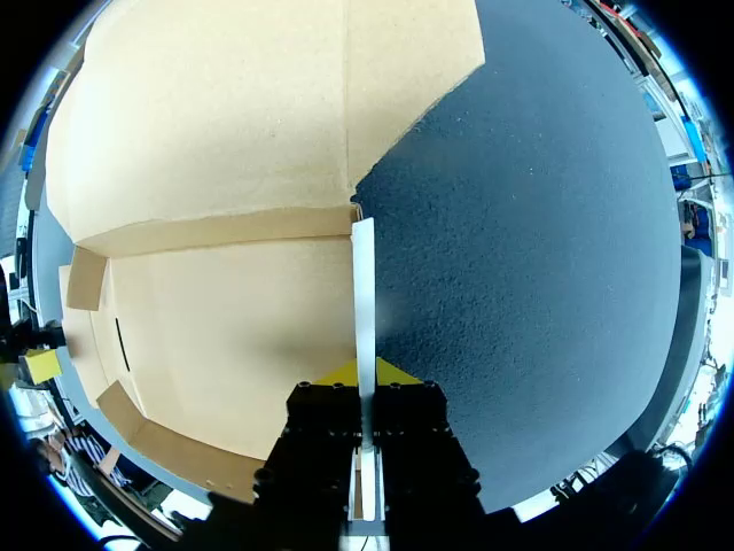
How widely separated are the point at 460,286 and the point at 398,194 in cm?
4.9

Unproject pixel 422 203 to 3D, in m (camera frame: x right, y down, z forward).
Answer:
(0.023, -0.032, 0.100)

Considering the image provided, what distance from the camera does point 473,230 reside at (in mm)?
101

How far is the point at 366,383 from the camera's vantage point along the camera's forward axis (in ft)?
0.255

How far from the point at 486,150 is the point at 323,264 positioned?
0.096 metres

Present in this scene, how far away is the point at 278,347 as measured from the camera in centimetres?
10.7

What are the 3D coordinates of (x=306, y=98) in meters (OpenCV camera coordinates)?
(-0.031, -0.089, 0.093)

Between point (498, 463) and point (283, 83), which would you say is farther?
point (498, 463)

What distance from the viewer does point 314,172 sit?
0.098m

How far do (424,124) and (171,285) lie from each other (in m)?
0.158

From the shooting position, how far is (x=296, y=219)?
100 millimetres

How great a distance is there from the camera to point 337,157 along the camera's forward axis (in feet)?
0.320

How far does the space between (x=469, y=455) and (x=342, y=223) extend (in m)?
0.156

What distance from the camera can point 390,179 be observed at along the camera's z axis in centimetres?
9.9

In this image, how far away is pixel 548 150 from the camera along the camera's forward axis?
9.8cm

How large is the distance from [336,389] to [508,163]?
5.05 inches

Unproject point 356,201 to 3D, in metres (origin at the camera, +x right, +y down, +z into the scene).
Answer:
(-0.006, -0.032, 0.100)

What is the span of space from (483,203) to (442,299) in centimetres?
4.9

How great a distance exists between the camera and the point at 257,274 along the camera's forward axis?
10.3cm
